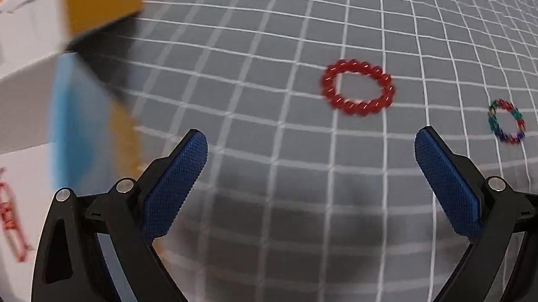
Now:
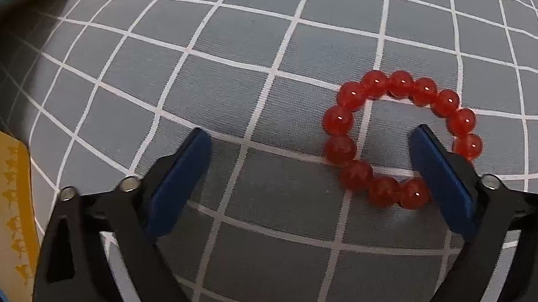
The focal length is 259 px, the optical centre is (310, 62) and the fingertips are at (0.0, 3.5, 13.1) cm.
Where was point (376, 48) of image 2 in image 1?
[340, 54]
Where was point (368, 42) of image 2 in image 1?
[334, 50]
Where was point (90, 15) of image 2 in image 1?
[167, 36]
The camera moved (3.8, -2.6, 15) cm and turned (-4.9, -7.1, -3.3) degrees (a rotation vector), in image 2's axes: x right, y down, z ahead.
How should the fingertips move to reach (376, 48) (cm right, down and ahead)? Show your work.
Match in image 1: (340, 54)
Lens distortion: too large to triangulate
Depth ≈ 13.7 cm
Right of the camera = (x - centre x) * depth / focal length = (376 - 310) * 13.7 / 259 = 3.5 cm
Down from the camera = (y - centre y) * depth / focal length = (48 - 62) * 13.7 / 259 = -0.7 cm
From the fingertips = (right, down, depth) - fingertips = (3.5, -0.7, 13.7) - (0.0, 3.5, 13.1) = (3.5, -4.2, 0.6) cm
Would the fingertips close on that exact spot? no
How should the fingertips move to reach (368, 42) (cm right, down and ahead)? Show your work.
Match in image 1: (334, 50)
Lens distortion: too large to triangulate
Depth ≈ 13.9 cm
Right of the camera = (x - centre x) * depth / focal length = (368 - 310) * 13.9 / 259 = 3.1 cm
Down from the camera = (y - centre y) * depth / focal length = (42 - 62) * 13.9 / 259 = -1.1 cm
From the fingertips = (right, down, depth) - fingertips = (3.1, -1.1, 13.9) - (0.0, 3.5, 13.1) = (3.1, -4.6, 0.8) cm
Would the fingertips close on that exact spot? no
